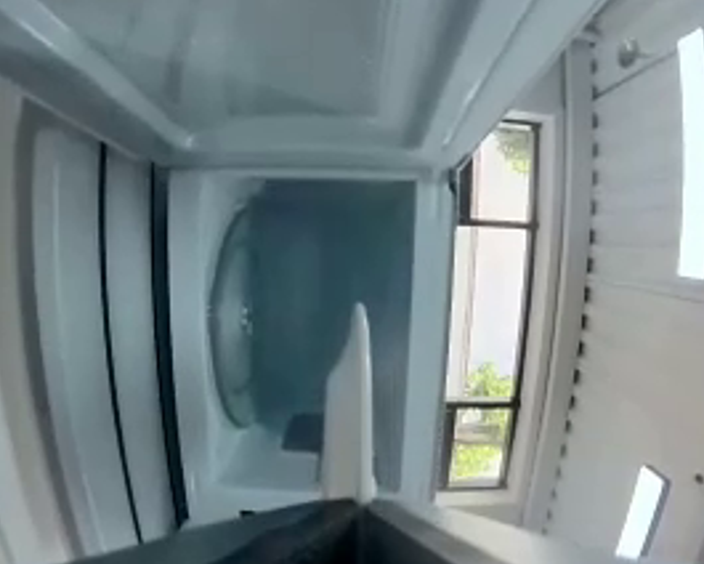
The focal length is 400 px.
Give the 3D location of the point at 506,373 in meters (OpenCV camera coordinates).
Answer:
(1.269, 0.747, 3.115)

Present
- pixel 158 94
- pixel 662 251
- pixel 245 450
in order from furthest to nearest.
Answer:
pixel 662 251
pixel 245 450
pixel 158 94

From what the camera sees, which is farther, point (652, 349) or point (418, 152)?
point (652, 349)

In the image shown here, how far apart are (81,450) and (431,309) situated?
0.265m

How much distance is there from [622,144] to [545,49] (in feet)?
9.499

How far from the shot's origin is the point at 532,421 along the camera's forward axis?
2.973 meters

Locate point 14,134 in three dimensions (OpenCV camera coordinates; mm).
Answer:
(-195, -88, 186)

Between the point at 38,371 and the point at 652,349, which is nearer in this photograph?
the point at 38,371

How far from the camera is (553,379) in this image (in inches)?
111.49

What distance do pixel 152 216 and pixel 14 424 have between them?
0.177m

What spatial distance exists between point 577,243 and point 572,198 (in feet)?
1.096

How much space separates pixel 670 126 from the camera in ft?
6.025

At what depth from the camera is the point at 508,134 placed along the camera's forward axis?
2924 mm

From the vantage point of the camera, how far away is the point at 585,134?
104.46 inches

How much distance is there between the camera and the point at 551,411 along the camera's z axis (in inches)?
112.48

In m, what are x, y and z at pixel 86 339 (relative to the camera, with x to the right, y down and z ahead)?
(-0.170, 0.035, 0.228)

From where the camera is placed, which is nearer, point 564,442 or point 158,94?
point 158,94

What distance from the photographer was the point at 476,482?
318.6 centimetres

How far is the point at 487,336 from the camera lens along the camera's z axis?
10.154ft

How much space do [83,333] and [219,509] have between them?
0.617 feet

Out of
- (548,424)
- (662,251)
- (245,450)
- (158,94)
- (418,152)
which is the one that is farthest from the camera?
(548,424)

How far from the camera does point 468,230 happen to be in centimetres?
300.8

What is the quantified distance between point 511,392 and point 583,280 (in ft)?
3.546
